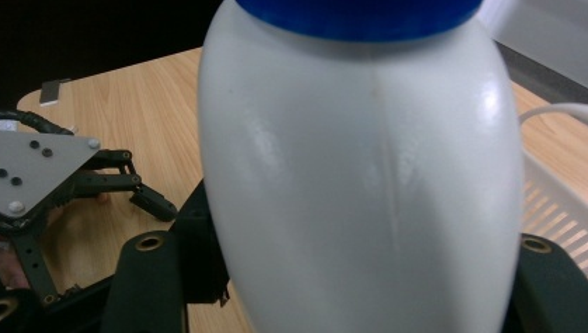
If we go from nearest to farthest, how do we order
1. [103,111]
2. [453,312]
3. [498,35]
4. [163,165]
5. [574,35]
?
1. [453,312]
2. [163,165]
3. [103,111]
4. [574,35]
5. [498,35]

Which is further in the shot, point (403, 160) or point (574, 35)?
point (574, 35)

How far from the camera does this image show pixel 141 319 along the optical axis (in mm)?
51

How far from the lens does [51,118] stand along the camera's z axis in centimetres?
37.1

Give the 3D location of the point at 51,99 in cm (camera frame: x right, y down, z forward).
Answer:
(-31.6, -8.8, 39.3)

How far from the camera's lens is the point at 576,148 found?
13.27 inches

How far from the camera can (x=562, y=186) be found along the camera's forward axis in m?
0.191

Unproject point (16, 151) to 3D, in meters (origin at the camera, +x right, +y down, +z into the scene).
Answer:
(-0.151, -0.008, 0.164)

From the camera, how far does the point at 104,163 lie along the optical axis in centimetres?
25.0

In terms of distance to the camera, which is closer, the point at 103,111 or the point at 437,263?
the point at 437,263

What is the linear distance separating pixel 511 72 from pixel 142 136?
1.700 metres

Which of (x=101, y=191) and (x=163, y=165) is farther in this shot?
(x=163, y=165)

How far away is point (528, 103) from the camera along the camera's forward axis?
0.384 m

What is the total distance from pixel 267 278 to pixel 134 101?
40.0 centimetres

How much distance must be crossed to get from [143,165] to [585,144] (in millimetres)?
488

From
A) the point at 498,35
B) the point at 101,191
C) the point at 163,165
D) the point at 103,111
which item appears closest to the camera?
the point at 101,191

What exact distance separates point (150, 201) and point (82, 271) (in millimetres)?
79

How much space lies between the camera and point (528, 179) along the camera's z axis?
210mm

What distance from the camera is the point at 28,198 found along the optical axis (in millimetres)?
164

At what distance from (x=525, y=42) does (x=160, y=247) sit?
5.919 feet

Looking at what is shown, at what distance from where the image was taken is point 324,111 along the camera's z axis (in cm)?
6.0

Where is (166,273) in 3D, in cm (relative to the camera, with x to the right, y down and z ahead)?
(-2.6, 2.2, 6.2)
